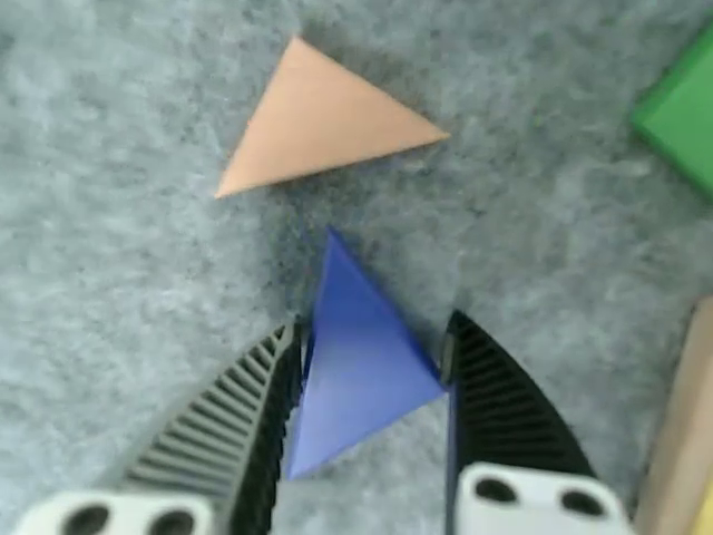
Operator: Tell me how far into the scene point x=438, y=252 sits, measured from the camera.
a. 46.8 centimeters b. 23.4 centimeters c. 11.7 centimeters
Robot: c.
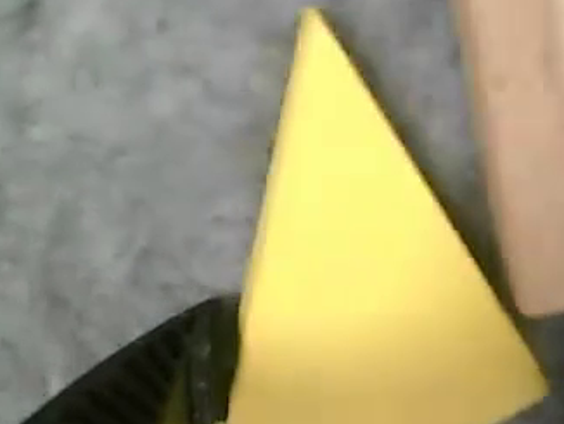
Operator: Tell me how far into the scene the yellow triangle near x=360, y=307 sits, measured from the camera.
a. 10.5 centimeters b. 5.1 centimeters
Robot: a.
